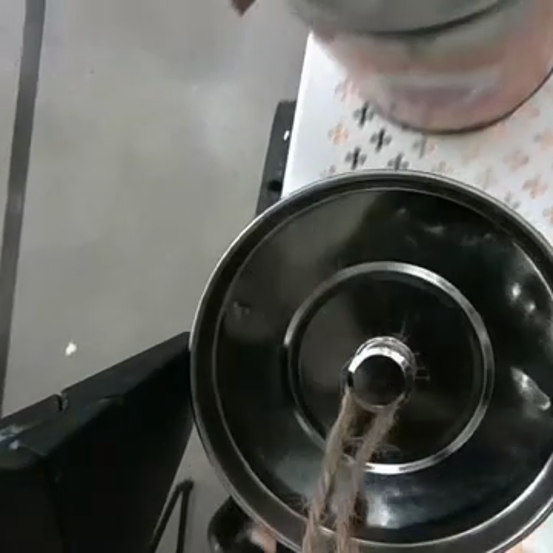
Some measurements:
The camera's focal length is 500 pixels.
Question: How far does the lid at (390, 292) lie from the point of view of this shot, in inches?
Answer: 3.9 inches

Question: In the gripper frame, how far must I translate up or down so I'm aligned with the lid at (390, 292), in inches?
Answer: up: 0.8 inches

